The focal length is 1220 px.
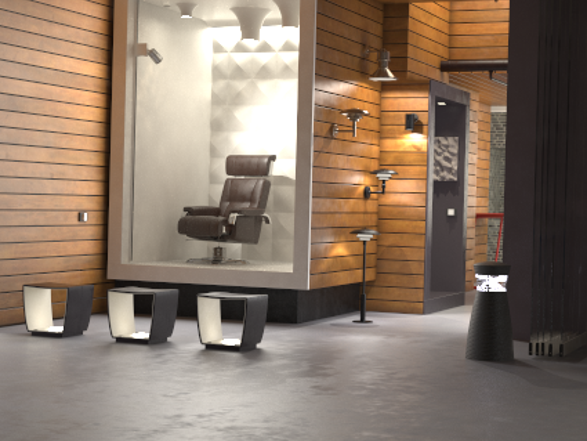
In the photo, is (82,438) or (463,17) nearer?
(82,438)

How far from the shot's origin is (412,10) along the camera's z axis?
12116mm

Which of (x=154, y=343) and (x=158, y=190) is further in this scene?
(x=158, y=190)

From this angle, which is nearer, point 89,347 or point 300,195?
point 89,347

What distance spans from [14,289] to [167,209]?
2264 millimetres

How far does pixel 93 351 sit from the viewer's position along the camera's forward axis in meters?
8.67

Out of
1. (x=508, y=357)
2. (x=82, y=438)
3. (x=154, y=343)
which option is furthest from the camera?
(x=154, y=343)

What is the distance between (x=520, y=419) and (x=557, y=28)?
11.9 feet

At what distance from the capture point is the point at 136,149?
1153 centimetres

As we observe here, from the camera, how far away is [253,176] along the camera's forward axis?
1224cm

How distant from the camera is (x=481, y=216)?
52.7ft

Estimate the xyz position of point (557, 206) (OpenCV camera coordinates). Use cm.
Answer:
(191, -10, 874)

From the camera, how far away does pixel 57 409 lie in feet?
20.8

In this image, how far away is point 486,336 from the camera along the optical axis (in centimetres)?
857

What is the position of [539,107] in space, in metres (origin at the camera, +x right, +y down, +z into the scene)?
(1.78, -0.82, 8.76)

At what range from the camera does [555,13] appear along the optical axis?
8.78 meters

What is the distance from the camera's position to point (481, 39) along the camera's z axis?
518 inches

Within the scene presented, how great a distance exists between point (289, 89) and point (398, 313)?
8.29ft

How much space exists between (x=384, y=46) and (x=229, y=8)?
158 centimetres

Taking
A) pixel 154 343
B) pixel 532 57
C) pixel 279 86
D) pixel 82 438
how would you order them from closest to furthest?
pixel 82 438 < pixel 154 343 < pixel 532 57 < pixel 279 86

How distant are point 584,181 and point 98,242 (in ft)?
14.9

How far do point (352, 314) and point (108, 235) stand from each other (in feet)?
8.04

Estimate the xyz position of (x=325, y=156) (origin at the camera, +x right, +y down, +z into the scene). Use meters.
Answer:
(0.28, -0.57, 10.87)
